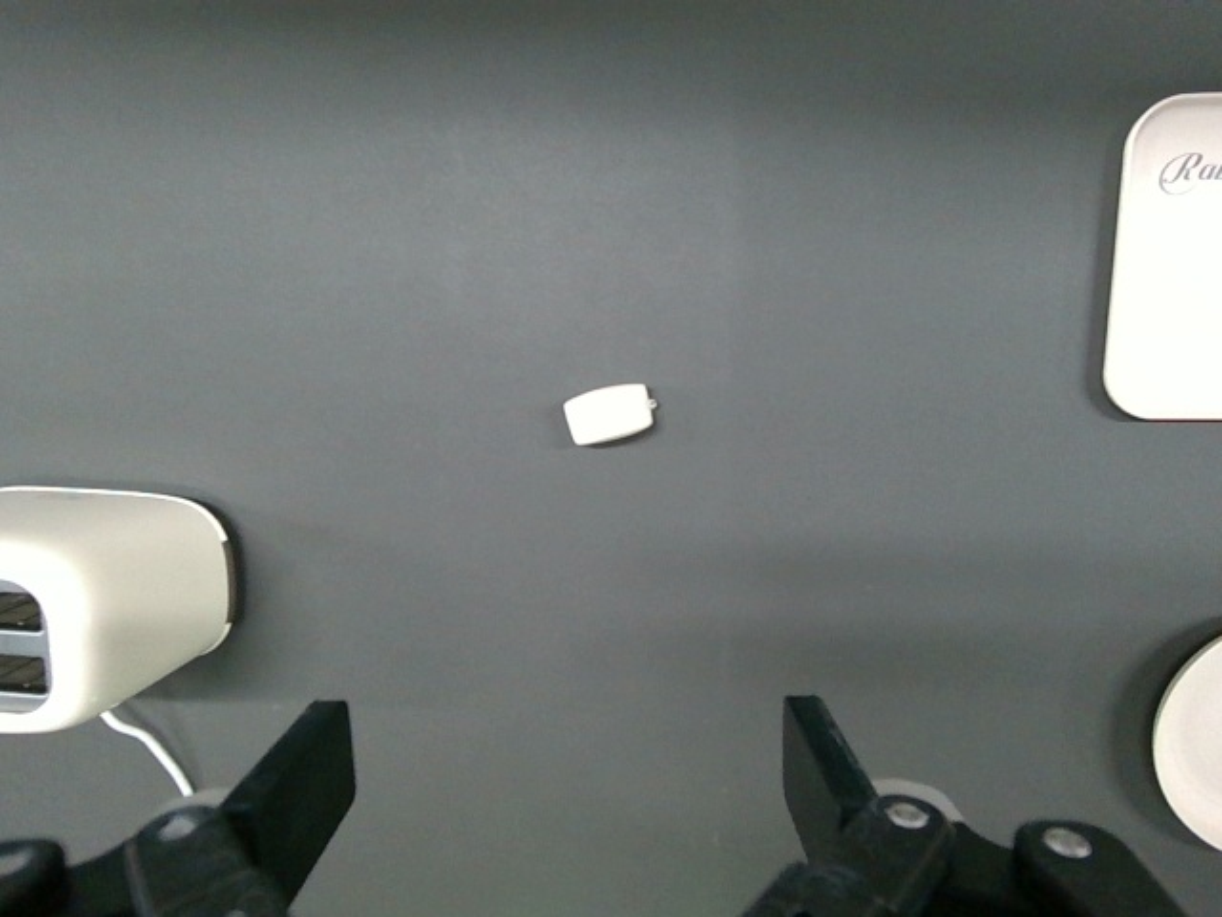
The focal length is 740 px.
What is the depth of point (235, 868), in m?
0.10
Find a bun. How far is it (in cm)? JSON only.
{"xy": [611, 413], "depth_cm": 54.5}
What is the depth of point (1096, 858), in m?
0.09
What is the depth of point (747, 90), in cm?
52.4
